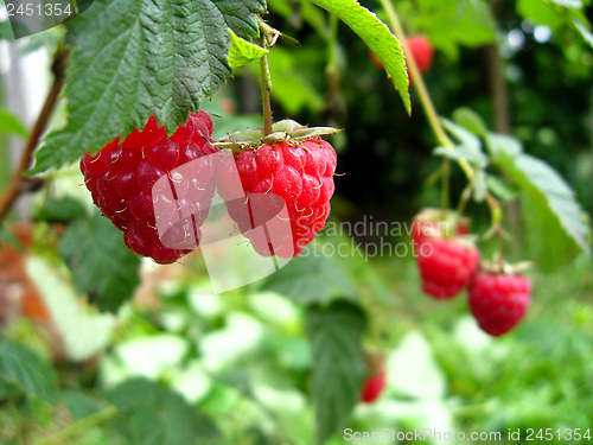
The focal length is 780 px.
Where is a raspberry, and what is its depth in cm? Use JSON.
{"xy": [139, 178], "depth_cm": 12.0}
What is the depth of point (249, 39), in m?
0.113
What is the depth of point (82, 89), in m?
0.111
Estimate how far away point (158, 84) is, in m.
0.112
